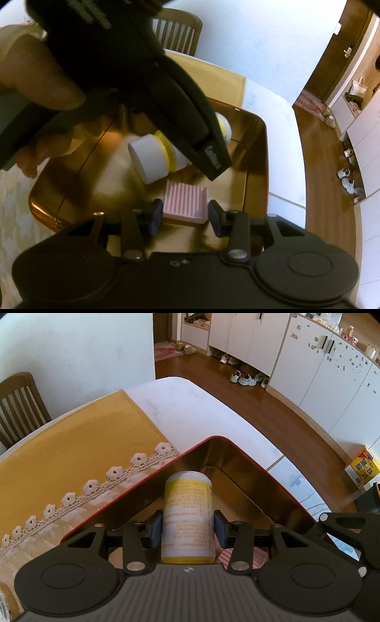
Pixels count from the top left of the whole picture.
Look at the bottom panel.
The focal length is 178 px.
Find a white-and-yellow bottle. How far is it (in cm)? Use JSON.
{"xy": [187, 515], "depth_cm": 12.3}
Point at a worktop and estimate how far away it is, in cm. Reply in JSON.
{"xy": [194, 408], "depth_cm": 28.7}
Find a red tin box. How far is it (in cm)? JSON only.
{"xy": [268, 477], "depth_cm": 14.6}
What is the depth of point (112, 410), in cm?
27.1
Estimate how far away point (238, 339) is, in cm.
150.5
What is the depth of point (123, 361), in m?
0.83
